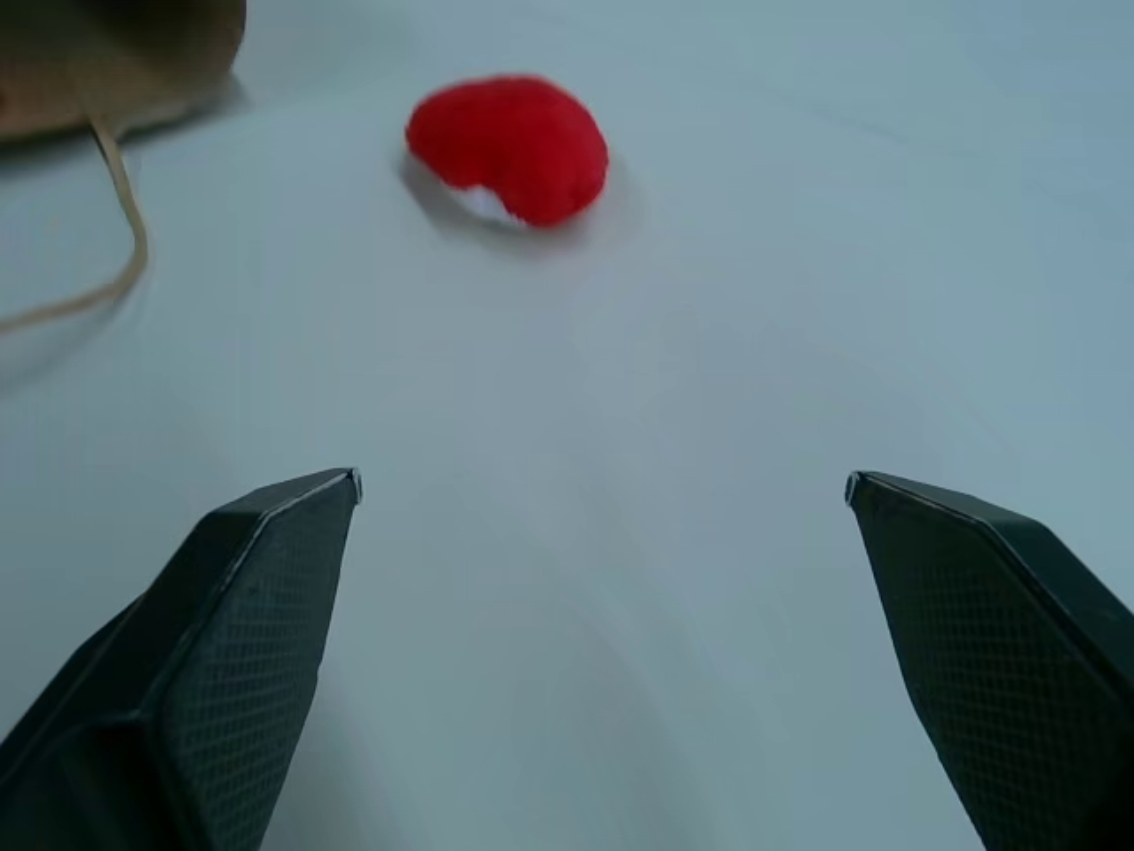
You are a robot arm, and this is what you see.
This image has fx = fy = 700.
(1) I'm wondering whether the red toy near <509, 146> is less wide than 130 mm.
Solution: Yep
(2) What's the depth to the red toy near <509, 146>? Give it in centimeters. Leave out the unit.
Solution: 21.3
